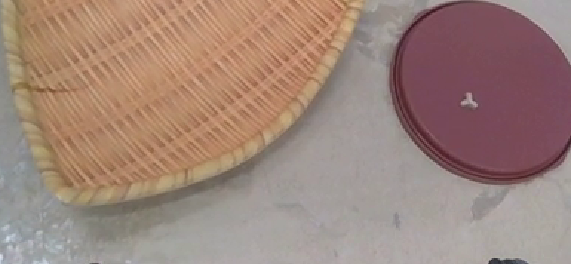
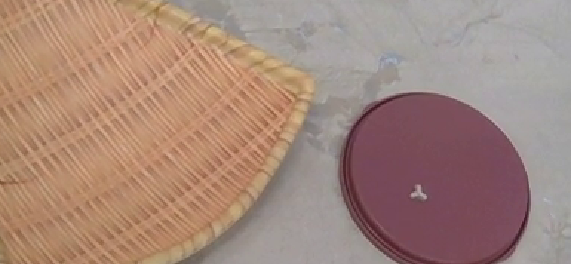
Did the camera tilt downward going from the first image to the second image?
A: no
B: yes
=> A: no
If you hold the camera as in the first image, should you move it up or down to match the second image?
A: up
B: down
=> A: up
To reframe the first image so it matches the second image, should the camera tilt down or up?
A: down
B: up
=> B: up
